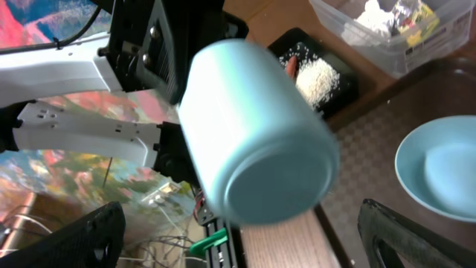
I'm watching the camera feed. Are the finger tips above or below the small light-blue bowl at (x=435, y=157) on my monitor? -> below
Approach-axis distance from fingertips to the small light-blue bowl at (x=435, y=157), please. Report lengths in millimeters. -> around 196mm
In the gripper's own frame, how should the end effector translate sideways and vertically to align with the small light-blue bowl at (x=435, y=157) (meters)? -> right: 0.255m, down: 0.085m
